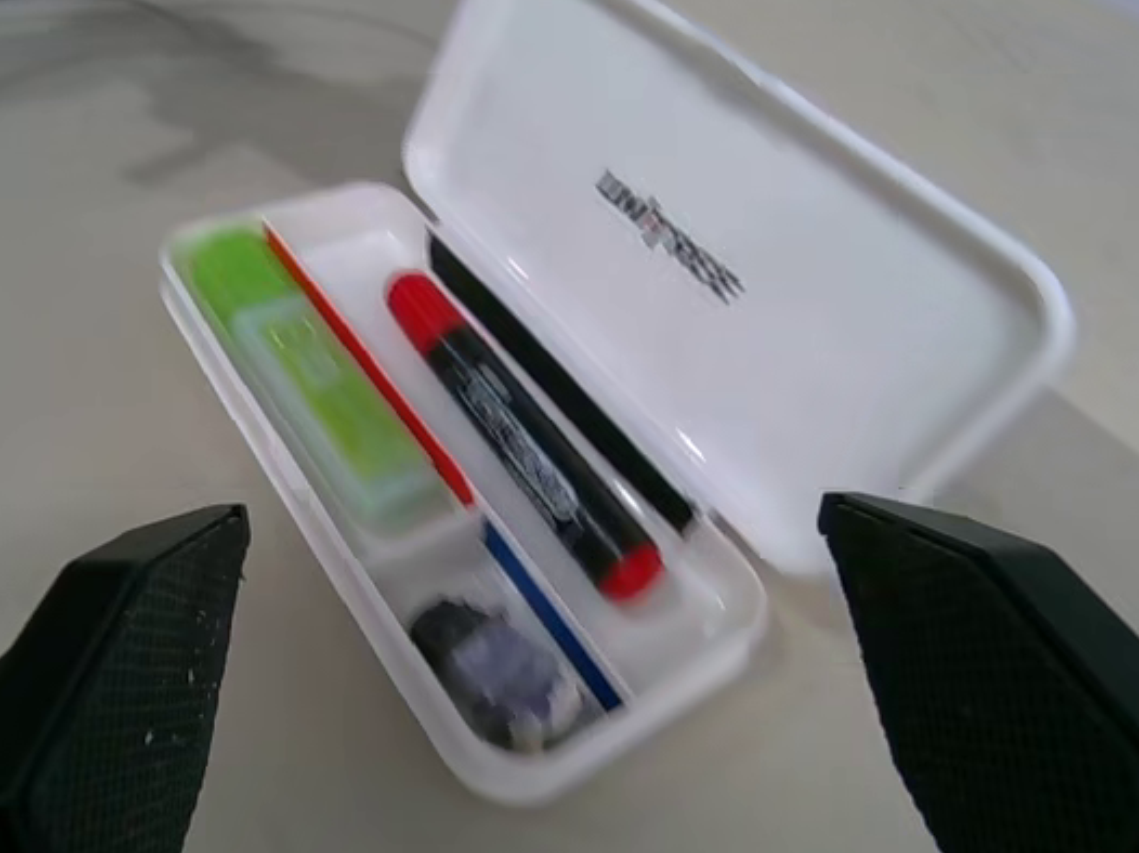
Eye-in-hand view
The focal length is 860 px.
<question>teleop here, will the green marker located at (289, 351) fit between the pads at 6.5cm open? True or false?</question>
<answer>True.</answer>
